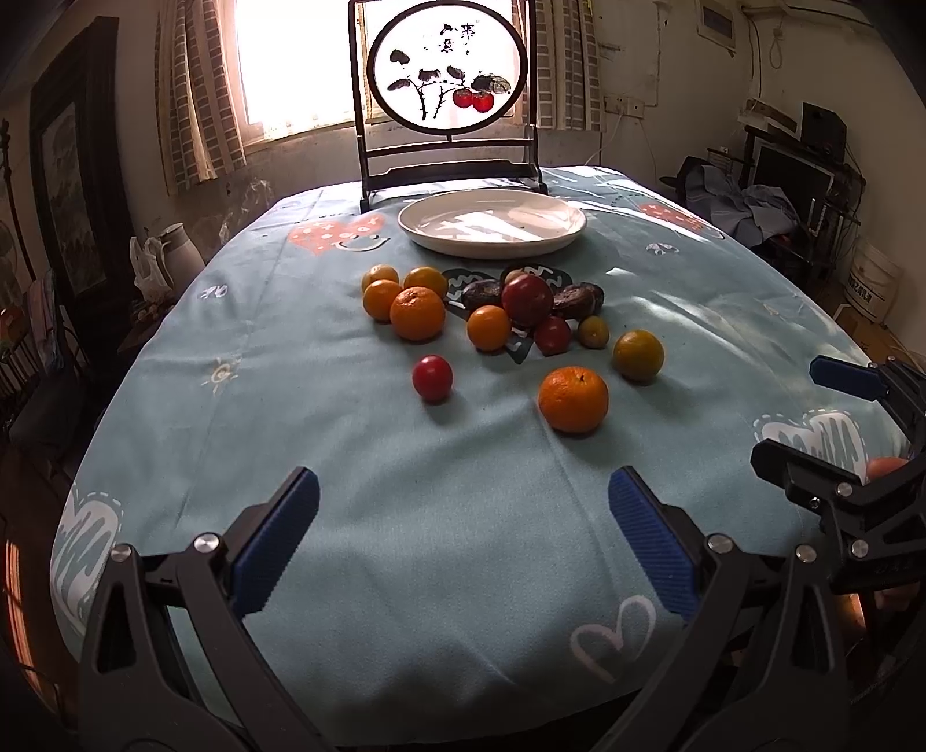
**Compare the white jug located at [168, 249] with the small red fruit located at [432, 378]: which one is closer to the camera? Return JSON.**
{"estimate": "small red fruit"}

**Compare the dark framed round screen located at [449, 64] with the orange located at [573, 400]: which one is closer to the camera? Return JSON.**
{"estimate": "orange"}

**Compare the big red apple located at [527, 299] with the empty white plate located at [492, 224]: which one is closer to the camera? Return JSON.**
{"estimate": "big red apple"}

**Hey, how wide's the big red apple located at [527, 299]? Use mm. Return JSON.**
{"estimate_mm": 38}

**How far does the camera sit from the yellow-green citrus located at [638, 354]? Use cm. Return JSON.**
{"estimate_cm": 23.2}

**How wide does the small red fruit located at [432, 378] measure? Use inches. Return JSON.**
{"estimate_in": 1.1}

